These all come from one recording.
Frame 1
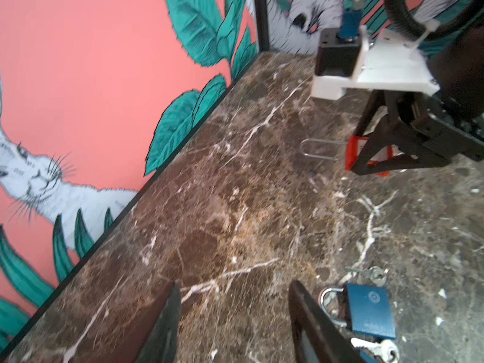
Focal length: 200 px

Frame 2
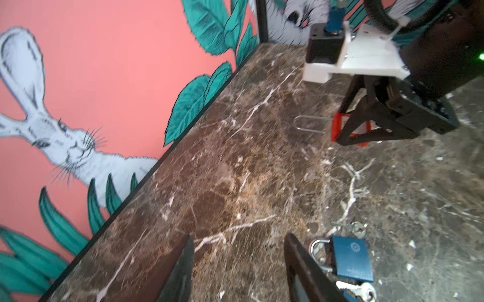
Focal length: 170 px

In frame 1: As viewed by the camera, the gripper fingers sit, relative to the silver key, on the left.
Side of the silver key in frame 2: right.
